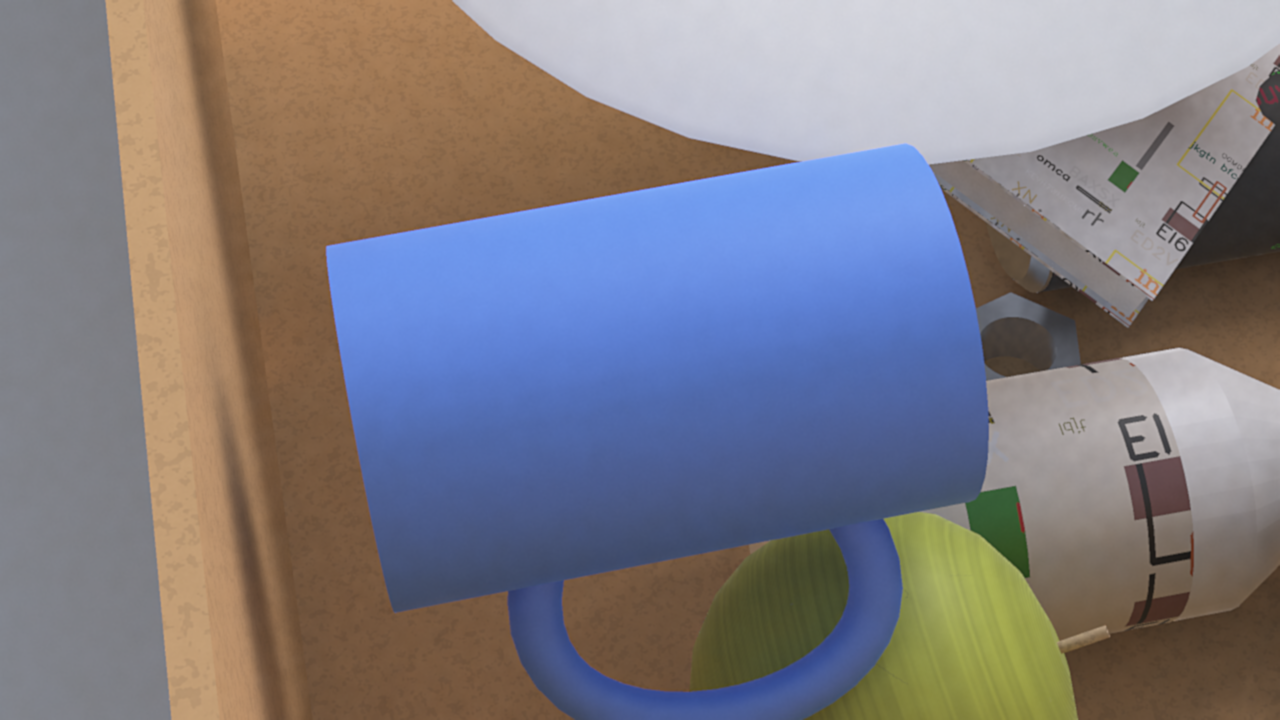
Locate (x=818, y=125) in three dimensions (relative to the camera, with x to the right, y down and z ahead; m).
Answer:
(0.036, -0.047, 0.451)

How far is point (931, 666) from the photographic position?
1.384 feet

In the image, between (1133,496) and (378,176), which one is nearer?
(1133,496)

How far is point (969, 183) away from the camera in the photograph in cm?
55.8

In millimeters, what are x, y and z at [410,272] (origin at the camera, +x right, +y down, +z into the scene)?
(-39, -15, 383)

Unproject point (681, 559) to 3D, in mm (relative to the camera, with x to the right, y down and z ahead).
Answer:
(10, 50, 564)

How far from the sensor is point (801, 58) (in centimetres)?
45.9

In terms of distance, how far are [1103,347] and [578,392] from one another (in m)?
0.267

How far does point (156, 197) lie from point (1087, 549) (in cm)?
24.4

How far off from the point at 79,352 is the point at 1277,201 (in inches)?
12.68

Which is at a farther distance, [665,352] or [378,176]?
[378,176]

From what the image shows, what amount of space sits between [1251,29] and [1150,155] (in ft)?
0.402

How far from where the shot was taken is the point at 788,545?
449 millimetres

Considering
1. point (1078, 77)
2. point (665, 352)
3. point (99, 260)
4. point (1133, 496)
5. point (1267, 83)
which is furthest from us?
point (99, 260)

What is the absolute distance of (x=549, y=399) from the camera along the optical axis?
374 mm

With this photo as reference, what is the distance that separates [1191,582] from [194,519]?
277 mm

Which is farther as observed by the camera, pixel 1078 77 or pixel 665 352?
pixel 1078 77

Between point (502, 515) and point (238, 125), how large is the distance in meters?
0.308

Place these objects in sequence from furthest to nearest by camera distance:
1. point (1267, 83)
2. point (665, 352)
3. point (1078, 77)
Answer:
point (1267, 83)
point (1078, 77)
point (665, 352)

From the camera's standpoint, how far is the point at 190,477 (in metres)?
0.316

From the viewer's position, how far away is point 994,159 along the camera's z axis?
1.812 feet

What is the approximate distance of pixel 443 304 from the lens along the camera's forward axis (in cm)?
37.8

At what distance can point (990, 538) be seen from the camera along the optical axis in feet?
1.640
